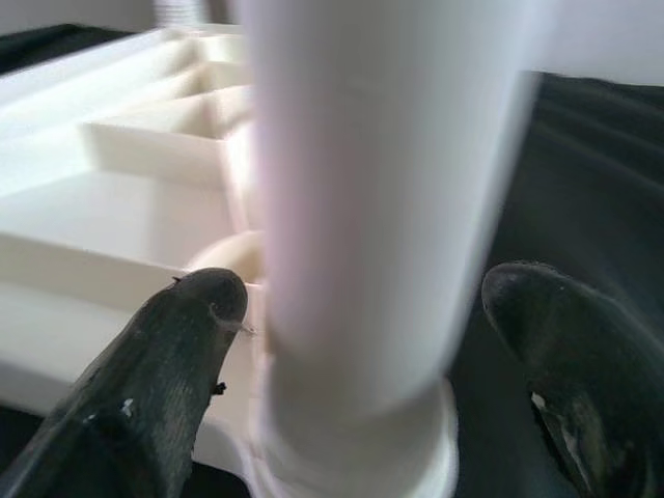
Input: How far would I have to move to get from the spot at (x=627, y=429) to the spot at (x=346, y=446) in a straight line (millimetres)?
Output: About 52 mm.
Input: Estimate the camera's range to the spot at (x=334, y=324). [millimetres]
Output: It's roughly 78 mm from the lens.
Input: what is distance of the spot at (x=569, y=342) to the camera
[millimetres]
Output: Depth: 72 mm.
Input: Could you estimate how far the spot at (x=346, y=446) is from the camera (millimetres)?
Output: Roughly 89 mm from the viewpoint.
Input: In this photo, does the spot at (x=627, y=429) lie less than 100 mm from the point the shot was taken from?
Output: yep
